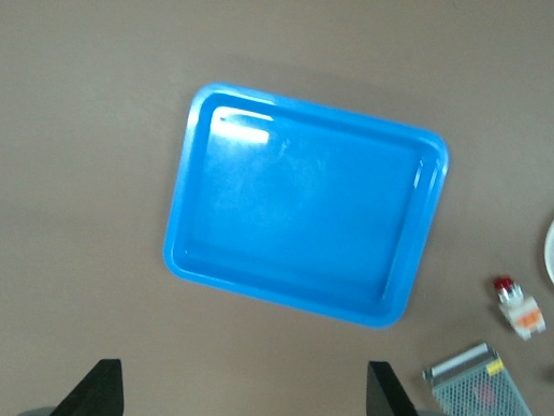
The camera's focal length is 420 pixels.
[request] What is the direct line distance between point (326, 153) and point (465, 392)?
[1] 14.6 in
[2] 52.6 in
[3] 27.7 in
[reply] 1
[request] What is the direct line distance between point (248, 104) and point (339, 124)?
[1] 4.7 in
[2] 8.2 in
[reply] 1
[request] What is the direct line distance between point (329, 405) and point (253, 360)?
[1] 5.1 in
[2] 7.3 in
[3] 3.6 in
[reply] 1
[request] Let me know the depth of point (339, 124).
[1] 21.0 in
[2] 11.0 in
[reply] 1
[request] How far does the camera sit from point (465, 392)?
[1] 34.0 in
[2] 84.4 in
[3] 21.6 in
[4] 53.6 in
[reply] 3
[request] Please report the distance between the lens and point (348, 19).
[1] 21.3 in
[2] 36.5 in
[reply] 1
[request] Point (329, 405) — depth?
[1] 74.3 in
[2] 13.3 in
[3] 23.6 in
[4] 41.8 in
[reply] 3
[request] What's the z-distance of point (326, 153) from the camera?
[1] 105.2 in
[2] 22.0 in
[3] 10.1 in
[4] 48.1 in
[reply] 2
